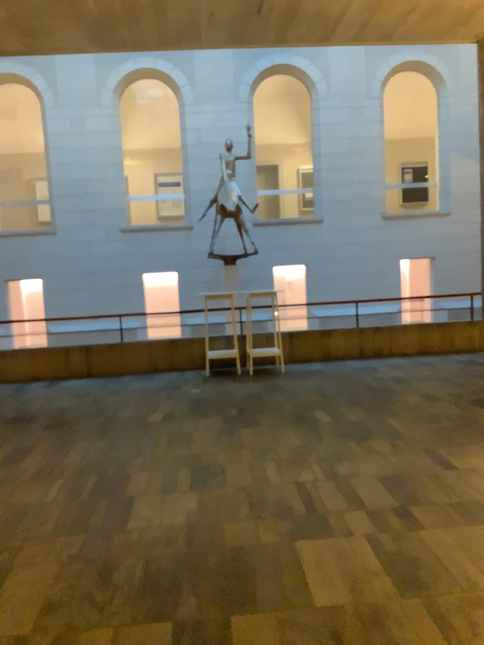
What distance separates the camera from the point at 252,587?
2.61m

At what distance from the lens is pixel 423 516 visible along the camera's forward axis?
10.6 feet

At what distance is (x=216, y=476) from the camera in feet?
13.0

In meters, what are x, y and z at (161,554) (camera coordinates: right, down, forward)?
(-0.43, 1.29, 2.92)

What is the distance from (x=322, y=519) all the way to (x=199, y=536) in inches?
29.4

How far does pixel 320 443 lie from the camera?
4.55m

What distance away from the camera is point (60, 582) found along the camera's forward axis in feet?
8.90

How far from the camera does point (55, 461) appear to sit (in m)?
4.43

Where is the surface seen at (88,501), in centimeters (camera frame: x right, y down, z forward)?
(-103, 125, 363)

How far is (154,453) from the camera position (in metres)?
4.49

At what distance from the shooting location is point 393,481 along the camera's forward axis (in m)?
3.74

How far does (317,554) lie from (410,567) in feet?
1.54

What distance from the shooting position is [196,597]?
2551mm

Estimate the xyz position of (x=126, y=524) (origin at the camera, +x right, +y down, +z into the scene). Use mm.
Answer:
(-700, 1271, 3289)
